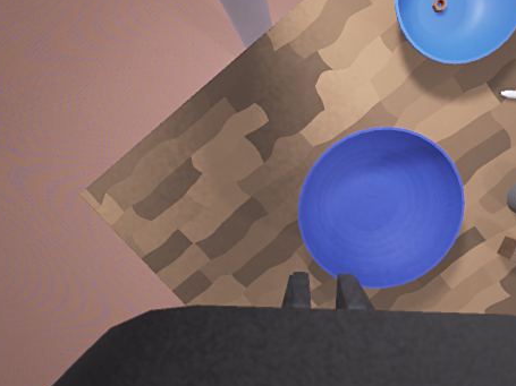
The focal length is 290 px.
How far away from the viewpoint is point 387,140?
337mm

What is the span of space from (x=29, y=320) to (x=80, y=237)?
54.0cm

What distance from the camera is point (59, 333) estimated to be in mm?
1584

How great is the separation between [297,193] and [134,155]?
0.220 meters

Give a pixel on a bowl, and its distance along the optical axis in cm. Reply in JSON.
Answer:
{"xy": [381, 206], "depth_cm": 37.8}

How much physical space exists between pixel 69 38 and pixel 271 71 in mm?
1292

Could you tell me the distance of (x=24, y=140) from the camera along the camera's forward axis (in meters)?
1.415

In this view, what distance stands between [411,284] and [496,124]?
24.2cm

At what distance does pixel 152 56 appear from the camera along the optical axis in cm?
127.9

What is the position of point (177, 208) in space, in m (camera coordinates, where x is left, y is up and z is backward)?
(0.106, -0.022, -0.420)

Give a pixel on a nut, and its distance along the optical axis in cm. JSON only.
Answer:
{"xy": [442, 5], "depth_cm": 32.4}

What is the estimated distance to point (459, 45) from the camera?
0.323 meters

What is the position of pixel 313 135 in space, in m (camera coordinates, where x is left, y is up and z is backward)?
(-0.074, 0.075, -0.378)

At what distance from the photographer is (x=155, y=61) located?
1280mm

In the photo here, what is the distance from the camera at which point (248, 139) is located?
0.390 meters

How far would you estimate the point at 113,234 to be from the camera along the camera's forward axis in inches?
57.02
